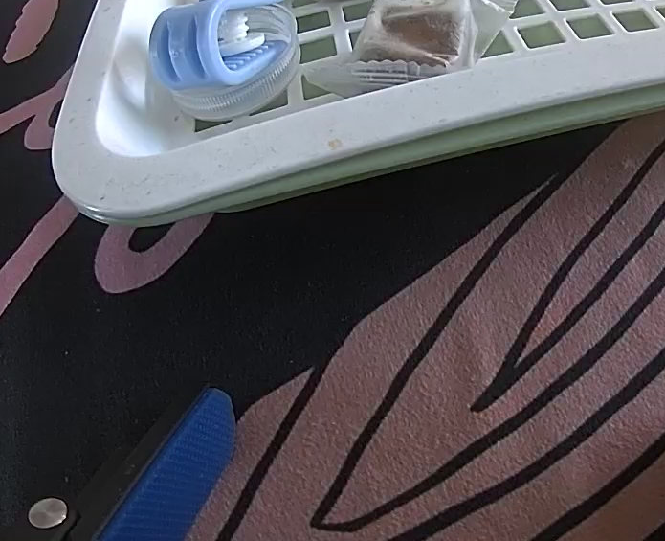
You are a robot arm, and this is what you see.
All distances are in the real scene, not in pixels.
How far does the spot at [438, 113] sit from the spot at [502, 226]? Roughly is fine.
Around 40 millimetres.

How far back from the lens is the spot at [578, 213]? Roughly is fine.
132 millimetres, roughly.

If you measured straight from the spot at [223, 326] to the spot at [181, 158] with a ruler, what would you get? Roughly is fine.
My estimate is 41 millimetres.

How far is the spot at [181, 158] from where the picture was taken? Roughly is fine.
The camera is 115 millimetres from the spot at [181, 158].

